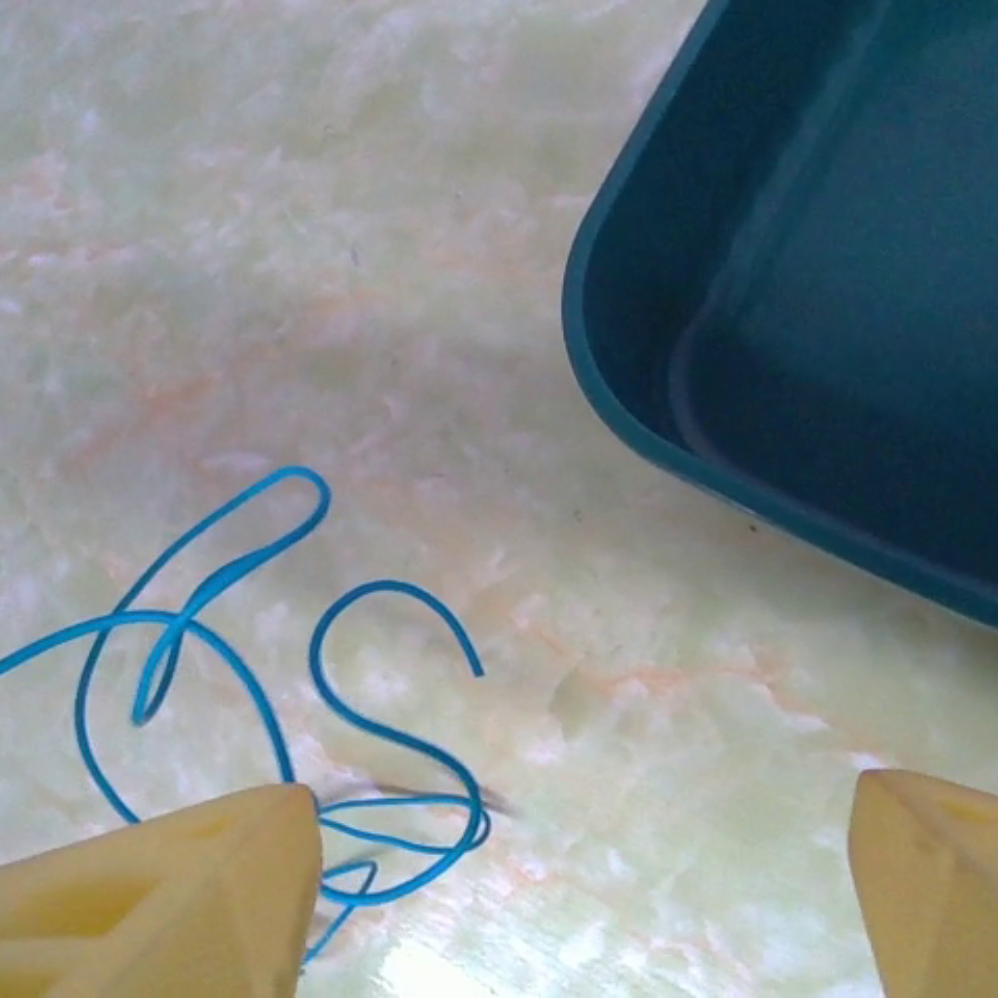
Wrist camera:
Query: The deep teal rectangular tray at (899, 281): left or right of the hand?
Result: Easy: right.
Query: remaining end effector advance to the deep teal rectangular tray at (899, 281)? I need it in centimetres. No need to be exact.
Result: Something like 17 cm.
